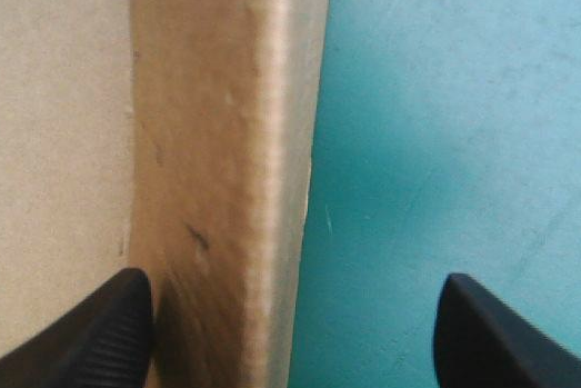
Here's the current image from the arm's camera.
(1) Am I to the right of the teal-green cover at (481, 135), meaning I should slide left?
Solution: No.
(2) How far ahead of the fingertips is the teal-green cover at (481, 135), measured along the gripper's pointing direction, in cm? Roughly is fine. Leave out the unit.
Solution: 6
